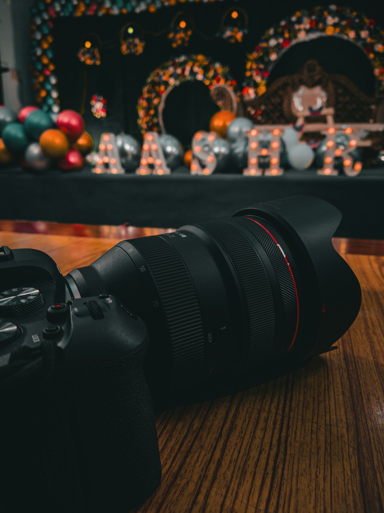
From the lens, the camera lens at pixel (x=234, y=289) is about 12.2 inches away.
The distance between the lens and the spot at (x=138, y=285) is 11.6 inches.
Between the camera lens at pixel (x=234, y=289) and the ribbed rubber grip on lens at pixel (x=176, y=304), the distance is 1.4 inches.
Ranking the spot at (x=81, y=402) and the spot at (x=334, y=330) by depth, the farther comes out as the spot at (x=334, y=330).
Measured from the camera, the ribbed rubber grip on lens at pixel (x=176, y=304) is 11.6 inches away.
